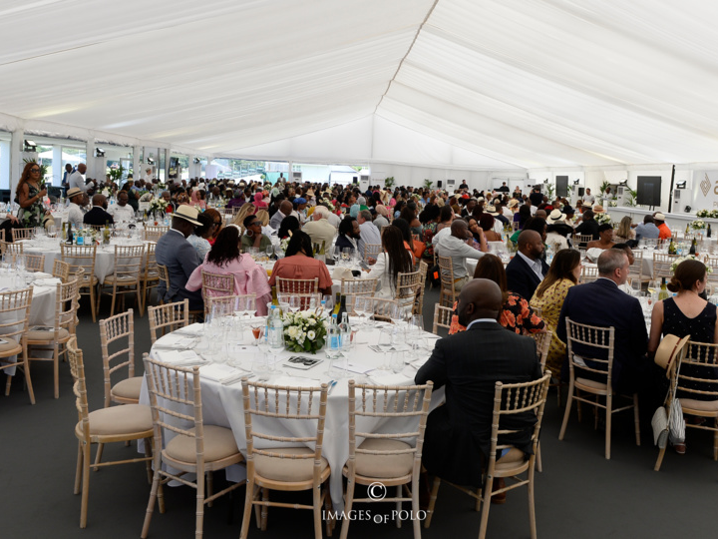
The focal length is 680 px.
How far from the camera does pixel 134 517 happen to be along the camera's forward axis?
12.3ft

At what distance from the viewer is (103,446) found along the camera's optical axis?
177 inches

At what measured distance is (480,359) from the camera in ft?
10.9

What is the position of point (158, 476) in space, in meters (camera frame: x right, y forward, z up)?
(-1.06, 3.60, -1.09)

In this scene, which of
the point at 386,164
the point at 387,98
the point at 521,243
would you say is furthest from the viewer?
the point at 386,164

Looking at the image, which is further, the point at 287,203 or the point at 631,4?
the point at 287,203

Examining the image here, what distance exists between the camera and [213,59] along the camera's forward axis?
10171mm

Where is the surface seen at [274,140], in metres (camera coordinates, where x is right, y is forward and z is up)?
(-4.34, 35.10, 6.66)

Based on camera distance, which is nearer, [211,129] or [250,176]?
[211,129]

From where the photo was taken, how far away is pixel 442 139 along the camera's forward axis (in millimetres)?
35956

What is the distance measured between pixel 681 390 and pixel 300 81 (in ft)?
38.9

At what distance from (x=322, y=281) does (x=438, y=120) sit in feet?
74.5

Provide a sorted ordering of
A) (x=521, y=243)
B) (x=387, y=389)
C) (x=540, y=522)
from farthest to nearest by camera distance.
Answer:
1. (x=521, y=243)
2. (x=540, y=522)
3. (x=387, y=389)

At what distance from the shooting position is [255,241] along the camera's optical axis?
8593mm

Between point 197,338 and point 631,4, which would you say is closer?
point 197,338

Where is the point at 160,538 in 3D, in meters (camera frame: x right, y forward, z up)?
(-1.03, 3.54, -1.39)

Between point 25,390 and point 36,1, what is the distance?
125 inches

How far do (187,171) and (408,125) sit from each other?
12.5m

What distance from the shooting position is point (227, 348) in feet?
13.4

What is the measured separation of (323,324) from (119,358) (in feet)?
11.1

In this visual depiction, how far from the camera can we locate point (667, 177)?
21847 millimetres

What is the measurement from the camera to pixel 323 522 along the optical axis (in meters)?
3.66

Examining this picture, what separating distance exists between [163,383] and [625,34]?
25.8ft
